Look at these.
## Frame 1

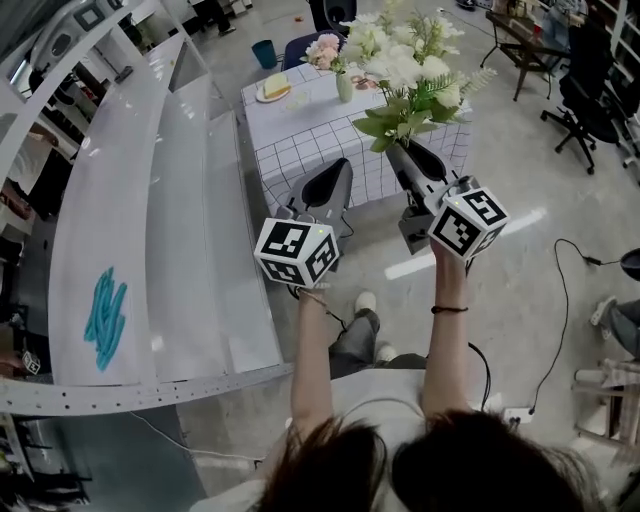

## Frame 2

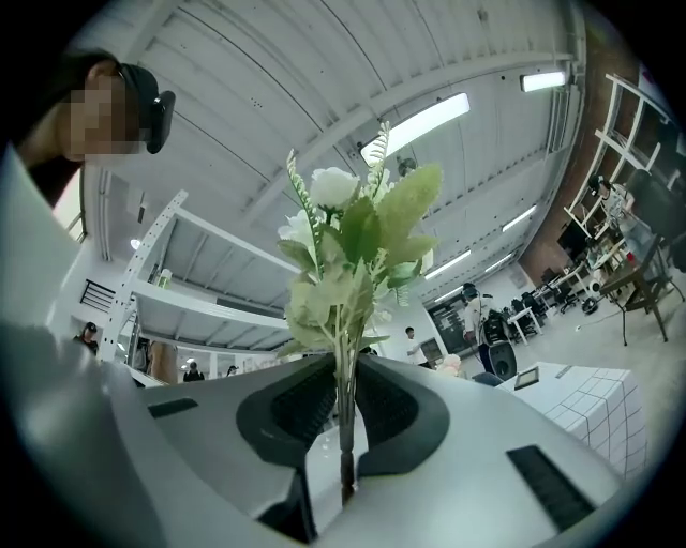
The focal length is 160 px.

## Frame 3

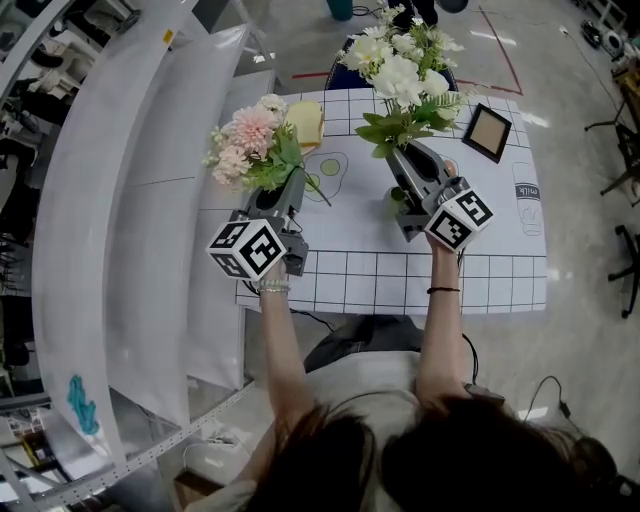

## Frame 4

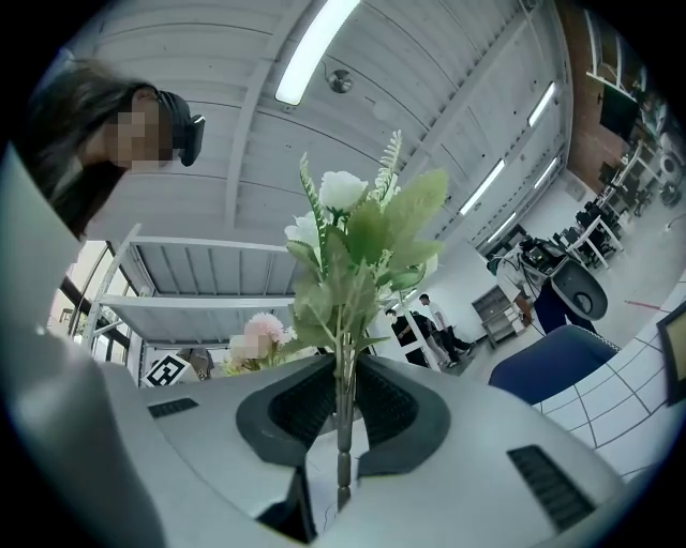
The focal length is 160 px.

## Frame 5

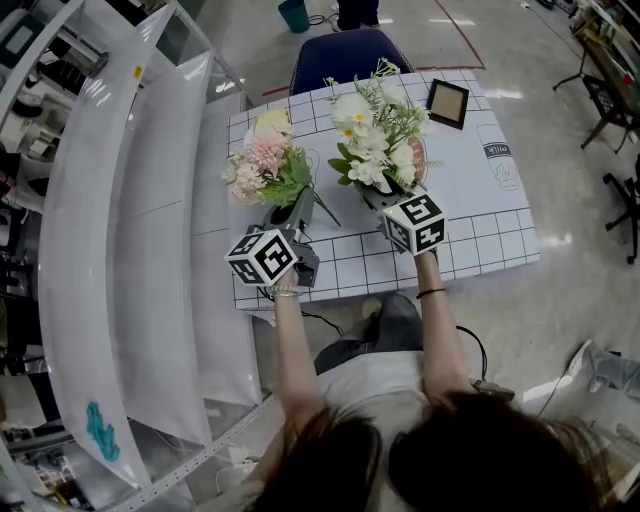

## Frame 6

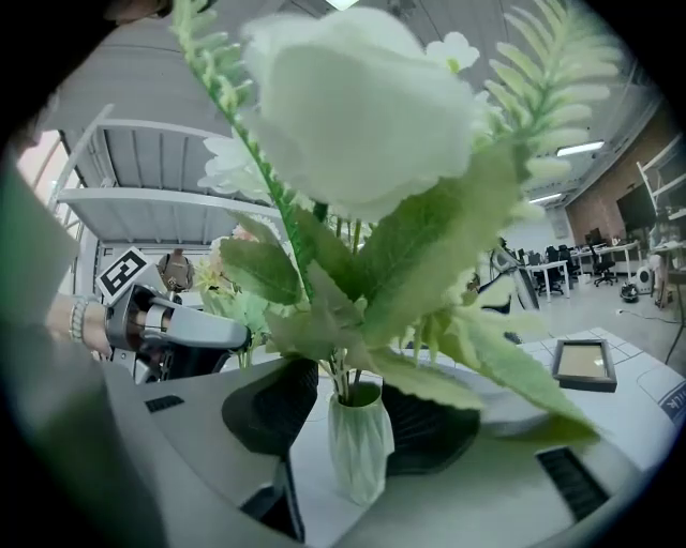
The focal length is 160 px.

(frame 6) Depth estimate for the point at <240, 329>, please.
~0.13 meters.
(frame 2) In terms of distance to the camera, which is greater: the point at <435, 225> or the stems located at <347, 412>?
The point at <435, 225>.
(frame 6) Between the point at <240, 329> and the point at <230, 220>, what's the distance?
~0.97 meters.
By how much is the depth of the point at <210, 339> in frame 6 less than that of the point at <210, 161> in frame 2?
1.00 meters.
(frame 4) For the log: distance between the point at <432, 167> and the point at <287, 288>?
~2.63 meters.
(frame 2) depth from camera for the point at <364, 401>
~0.08 meters.
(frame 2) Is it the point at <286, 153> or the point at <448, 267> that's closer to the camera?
The point at <286, 153>.
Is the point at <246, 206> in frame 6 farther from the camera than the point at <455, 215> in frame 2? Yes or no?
No.
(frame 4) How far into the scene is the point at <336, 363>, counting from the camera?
~0.10 meters.
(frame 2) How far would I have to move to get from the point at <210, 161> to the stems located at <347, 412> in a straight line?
~2.06 meters.
